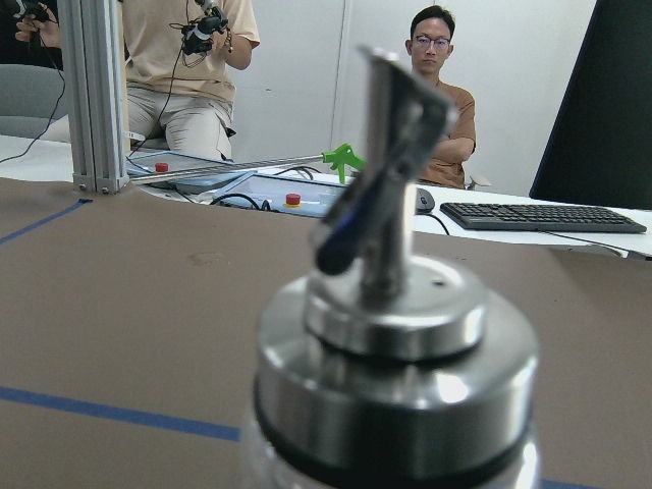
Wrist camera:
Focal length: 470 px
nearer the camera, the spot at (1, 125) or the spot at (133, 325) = the spot at (133, 325)
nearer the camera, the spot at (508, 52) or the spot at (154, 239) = the spot at (154, 239)
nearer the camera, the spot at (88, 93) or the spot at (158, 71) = the spot at (88, 93)
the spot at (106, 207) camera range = 60.8 cm
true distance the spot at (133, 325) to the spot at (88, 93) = 37.0 cm
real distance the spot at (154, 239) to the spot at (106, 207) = 12.8 cm
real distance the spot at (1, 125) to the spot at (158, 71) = 119.1 cm
